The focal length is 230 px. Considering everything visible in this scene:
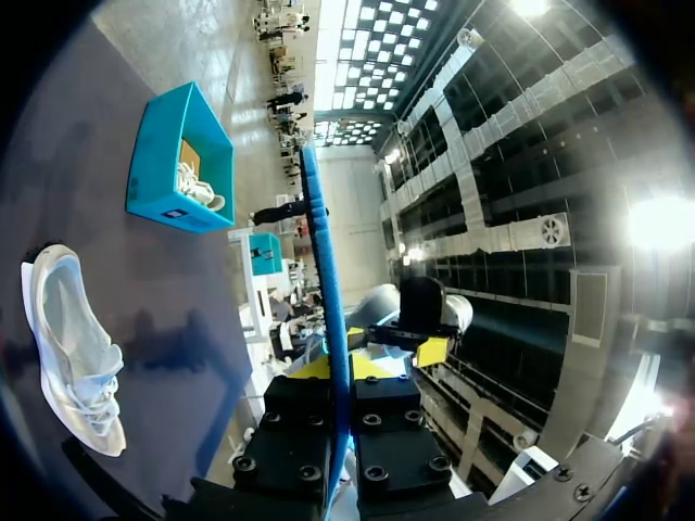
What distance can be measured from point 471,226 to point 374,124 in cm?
624.9

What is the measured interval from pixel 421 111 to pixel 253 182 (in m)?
6.028

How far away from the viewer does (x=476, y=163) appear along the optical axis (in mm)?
4935

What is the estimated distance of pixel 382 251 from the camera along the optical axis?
28.532 ft

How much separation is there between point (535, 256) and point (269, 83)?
32.005 ft

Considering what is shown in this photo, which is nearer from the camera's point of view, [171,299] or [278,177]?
[171,299]

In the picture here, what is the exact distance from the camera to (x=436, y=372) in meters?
6.715

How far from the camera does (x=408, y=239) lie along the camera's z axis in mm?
8429

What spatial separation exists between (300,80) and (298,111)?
4.335ft

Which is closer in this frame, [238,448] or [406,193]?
[238,448]

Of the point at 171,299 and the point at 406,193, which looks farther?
the point at 406,193

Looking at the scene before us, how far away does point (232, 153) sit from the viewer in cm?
65.9

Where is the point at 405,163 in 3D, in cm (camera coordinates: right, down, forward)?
(228.9, -392.0, 795.0)

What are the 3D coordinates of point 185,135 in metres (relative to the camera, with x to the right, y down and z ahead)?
(-0.492, -0.402, 0.489)

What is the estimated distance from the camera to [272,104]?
617.2 centimetres

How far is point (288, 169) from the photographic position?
8.408 meters

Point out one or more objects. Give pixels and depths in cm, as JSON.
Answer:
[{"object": "insole", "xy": [326, 271], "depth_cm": 9.1}]

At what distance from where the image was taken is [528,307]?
156.69 inches
